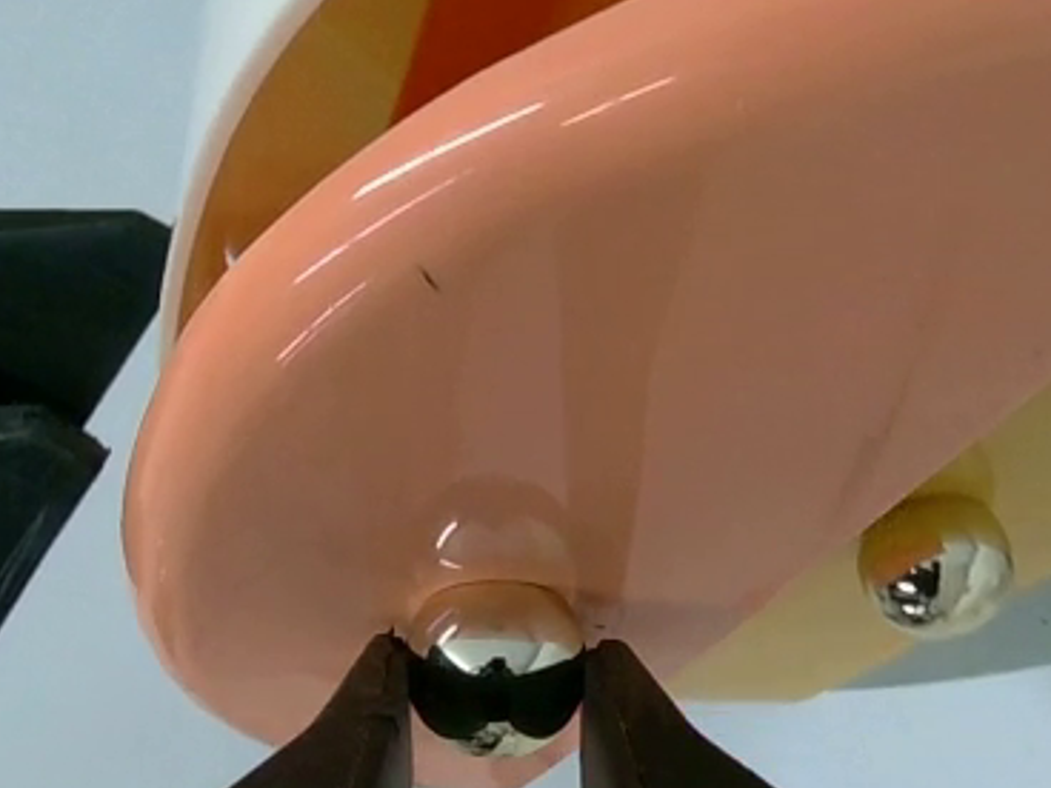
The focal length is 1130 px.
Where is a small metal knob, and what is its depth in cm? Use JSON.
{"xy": [938, 569], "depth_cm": 16.7}
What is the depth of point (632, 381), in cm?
9.9
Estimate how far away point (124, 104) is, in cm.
66.2
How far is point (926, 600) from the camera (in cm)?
16.9
